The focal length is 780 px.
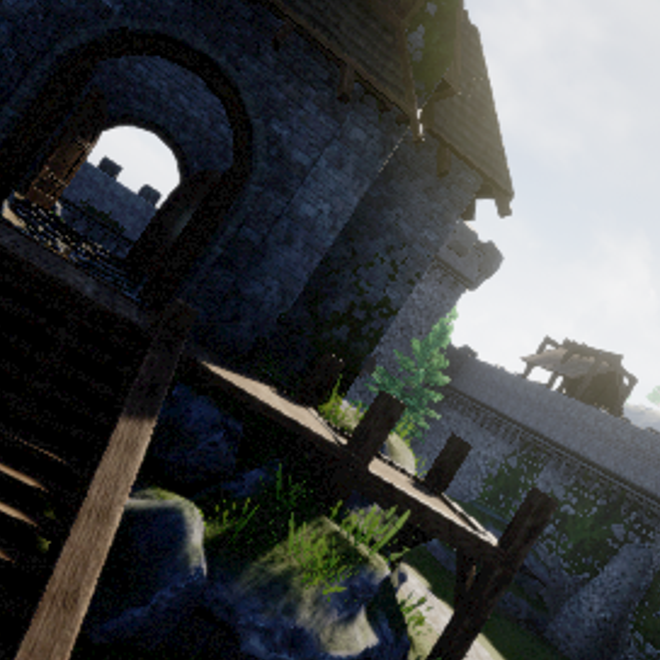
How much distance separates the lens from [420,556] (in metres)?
32.8

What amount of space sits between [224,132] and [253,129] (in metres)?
11.8

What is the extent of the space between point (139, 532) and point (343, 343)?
892 centimetres

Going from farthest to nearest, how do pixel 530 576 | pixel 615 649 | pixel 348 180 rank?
pixel 530 576
pixel 615 649
pixel 348 180

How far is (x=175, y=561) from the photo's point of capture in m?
7.56

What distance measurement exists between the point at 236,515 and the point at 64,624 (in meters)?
2.97

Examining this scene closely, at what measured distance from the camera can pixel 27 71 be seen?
11.1 meters

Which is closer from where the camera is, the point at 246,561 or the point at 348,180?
the point at 246,561

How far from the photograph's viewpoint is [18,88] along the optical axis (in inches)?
435

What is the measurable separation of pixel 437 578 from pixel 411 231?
19.1 metres

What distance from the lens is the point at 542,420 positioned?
43.1 m

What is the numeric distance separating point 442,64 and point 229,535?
8368mm

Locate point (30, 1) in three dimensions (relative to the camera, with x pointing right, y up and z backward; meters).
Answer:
(-4.10, 4.58, -11.11)

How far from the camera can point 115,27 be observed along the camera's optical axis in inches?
442

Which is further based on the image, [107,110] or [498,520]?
[498,520]

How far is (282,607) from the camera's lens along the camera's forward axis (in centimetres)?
799

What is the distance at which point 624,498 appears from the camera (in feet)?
116

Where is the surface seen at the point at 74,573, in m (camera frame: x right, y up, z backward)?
(-2.05, -1.99, -6.62)

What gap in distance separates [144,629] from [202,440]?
2.78 m

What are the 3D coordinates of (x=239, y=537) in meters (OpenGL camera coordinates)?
(-0.95, -2.26, -8.69)

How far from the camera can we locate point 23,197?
23206 millimetres

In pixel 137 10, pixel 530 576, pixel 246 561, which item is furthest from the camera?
pixel 530 576
